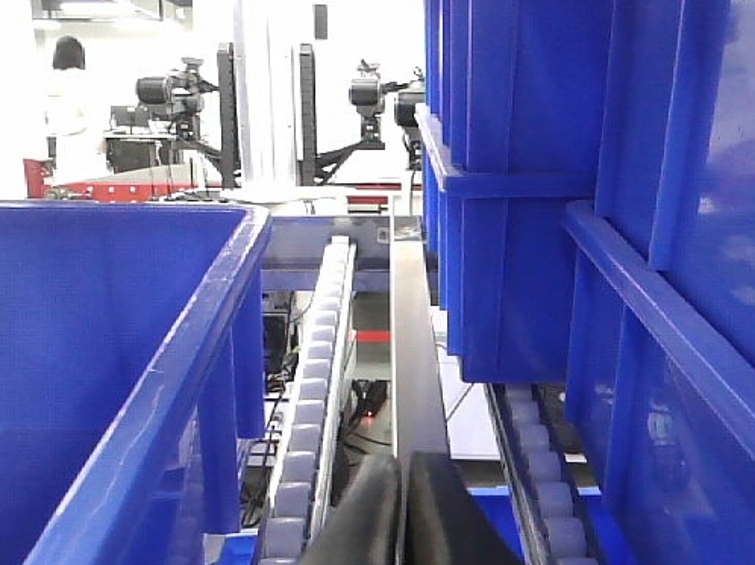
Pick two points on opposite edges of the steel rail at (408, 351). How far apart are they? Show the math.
Physical size: about 3.7 cm
Endpoints: (392, 353), (436, 350)
Apparent size = sqrt((436 - 392)^2 + (353 - 350)^2) = 44 px
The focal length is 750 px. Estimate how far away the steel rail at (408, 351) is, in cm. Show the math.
Depth = focal length * physical size / apparent size = 750 * 3.7 / 44 = 63.1 cm
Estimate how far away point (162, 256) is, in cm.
49.7
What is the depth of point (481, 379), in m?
0.605
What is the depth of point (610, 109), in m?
0.453
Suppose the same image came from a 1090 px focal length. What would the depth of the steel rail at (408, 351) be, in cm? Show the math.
Depth = focal length * physical size / apparent size = 1090 * 3.7 / 44 = 91.7 cm
